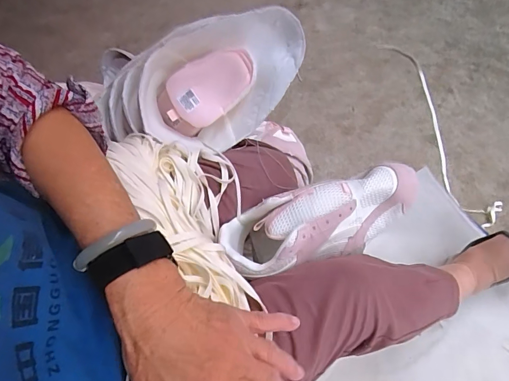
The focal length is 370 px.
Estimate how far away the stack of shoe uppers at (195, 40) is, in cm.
50.7
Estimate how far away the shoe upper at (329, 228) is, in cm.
44.7
